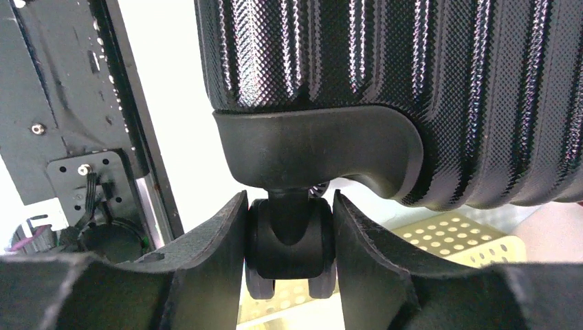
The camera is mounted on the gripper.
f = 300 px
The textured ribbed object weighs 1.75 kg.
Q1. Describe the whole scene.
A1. A dark, ribbed object with a textured surface, resembling a hard suitcase, extends across the upper right, with a smooth black piece at its corner. Black gripper fingers at the bottom close around a black part below that corner. A dark panel with screws and cables is on the left, and a pale yellow surface with holes is at the lower right.

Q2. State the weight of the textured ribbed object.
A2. 1.75 kg

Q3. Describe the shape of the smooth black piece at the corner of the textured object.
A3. It is a curved, wide piece with a rounded end on the right.

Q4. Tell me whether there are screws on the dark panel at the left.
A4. Yes, there are.

Q5. Are my finger tips less than 4.8 cm off from the luggage shell located at (412,82)? Return a boolean.
A5. false

